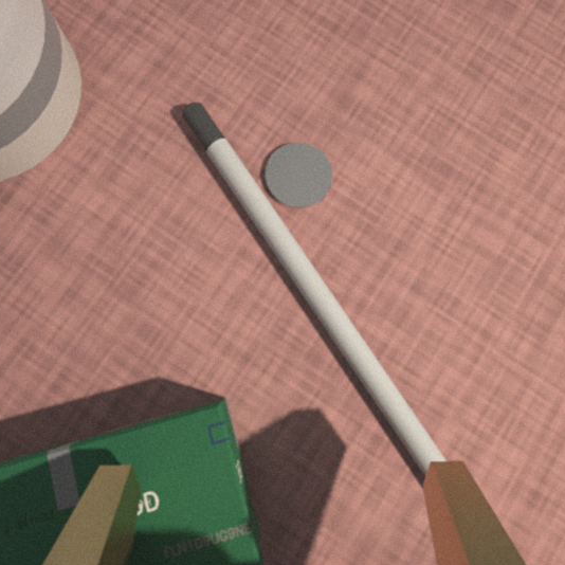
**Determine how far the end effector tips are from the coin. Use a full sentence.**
Distance from the claw tips to the coin is estimated at 85 millimetres.

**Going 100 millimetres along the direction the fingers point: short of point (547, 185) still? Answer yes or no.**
No

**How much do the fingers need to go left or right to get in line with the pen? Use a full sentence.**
With respect to the gripper tips, the lateral displacement of the pen is 9 millimetres right.

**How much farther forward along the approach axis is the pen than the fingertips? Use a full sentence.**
Projected onto the approach axis, the distance from the fingertips to the pen comes to 48 millimetres.

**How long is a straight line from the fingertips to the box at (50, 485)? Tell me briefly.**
The box lies roughly 53 millimetres from the fingertips.

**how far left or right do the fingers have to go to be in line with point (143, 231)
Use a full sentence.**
Compared with the fingertips, point (143, 231) sits off to the side by 40 millimetres left.

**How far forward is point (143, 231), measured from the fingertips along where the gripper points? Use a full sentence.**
Only counting the approach direction, point (143, 231) is forward of the fingertip plane by 66 millimetres.

